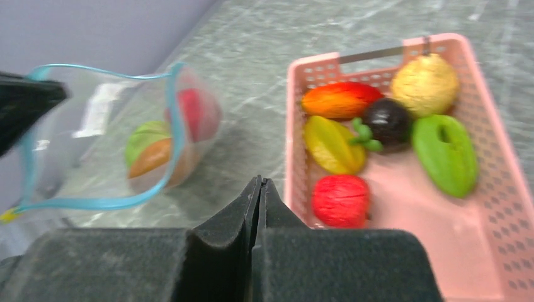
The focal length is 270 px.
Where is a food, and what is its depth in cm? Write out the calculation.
Position in the image: (340, 100)
Edge pixels: (342, 82), (342, 118)
Span in the image = 118 − 82 = 36 px
True span ≈ 4.8 cm
Depth = focal length × true span ÷ span in the image = 270 × 4.8 ÷ 36 = 36.0 cm
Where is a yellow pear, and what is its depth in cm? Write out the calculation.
Position in the image: (425, 83)
Edge pixels: (404, 66), (449, 106)
Span in the image = √((449 − 404)² + (106 − 66)²) = 60 px
True span ≈ 7.0 cm
Depth = focal length × true span ÷ span in the image = 270 × 7.0 ÷ 60 = 31.5 cm
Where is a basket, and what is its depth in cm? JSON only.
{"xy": [473, 232], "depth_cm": 29.1}
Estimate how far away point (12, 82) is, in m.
0.20
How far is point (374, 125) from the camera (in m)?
0.32
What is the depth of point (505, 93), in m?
0.35
